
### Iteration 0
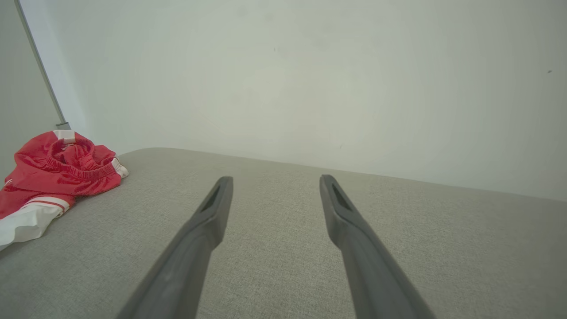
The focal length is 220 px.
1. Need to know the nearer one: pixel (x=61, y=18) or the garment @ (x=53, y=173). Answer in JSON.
{"value": "garment @ (x=53, y=173)"}
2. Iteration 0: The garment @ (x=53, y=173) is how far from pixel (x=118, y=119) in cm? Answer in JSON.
{"value_cm": 66.6}
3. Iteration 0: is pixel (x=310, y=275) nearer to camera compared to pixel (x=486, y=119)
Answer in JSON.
{"value": true}

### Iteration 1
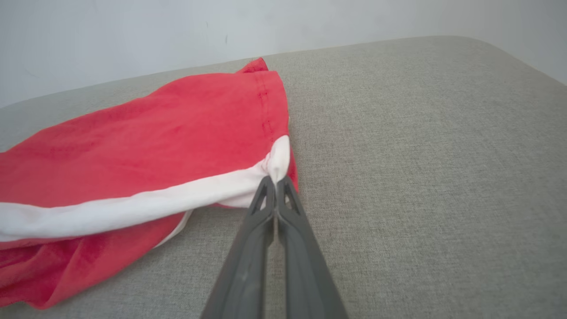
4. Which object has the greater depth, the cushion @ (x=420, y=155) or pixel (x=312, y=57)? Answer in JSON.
{"value": "pixel (x=312, y=57)"}
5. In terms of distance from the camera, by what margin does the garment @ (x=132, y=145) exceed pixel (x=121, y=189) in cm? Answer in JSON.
{"value_cm": 2.8}
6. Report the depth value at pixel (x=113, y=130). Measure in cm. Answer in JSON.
{"value_cm": 21.0}
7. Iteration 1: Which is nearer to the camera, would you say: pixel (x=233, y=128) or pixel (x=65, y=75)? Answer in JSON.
{"value": "pixel (x=233, y=128)"}
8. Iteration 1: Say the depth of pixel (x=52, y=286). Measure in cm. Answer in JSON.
{"value_cm": 13.3}
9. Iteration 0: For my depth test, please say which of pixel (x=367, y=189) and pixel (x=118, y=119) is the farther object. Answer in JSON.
{"value": "pixel (x=118, y=119)"}
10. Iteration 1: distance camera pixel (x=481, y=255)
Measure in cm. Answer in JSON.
{"value_cm": 11.5}
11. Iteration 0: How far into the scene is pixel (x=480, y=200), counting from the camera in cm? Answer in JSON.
{"value_cm": 35.0}
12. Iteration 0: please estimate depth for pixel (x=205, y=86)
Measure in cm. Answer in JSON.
{"value_cm": 68.6}
